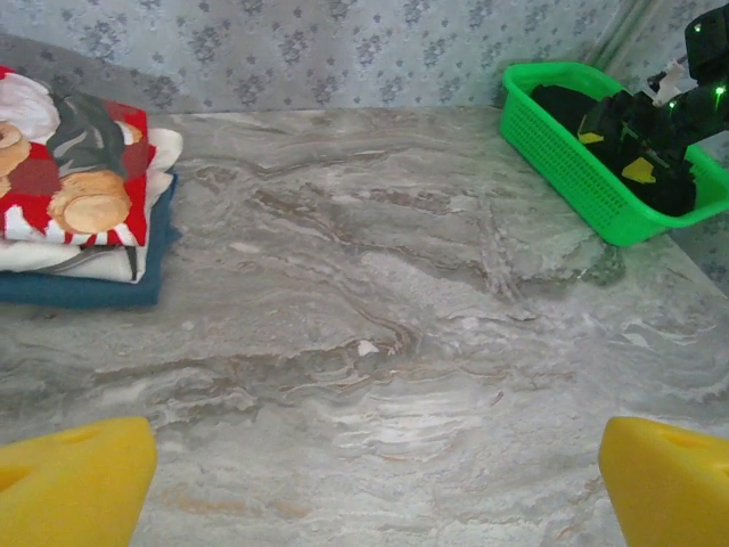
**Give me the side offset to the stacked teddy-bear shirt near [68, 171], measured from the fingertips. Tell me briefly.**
For the stacked teddy-bear shirt near [68, 171]: 264 mm left.

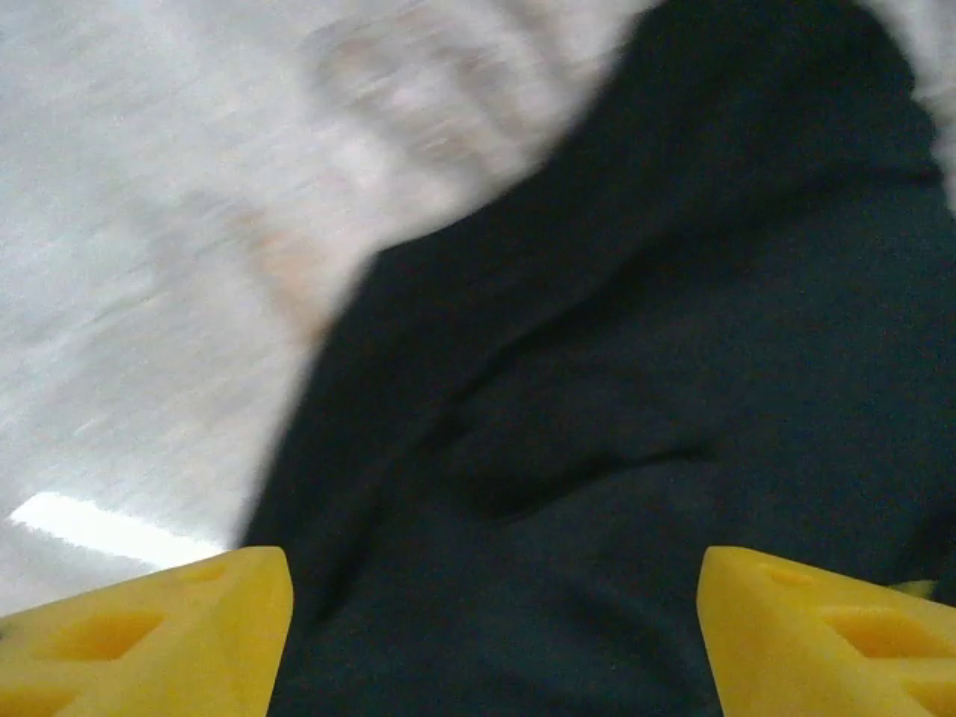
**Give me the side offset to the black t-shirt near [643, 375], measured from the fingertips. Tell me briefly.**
For the black t-shirt near [643, 375]: 61 mm right.

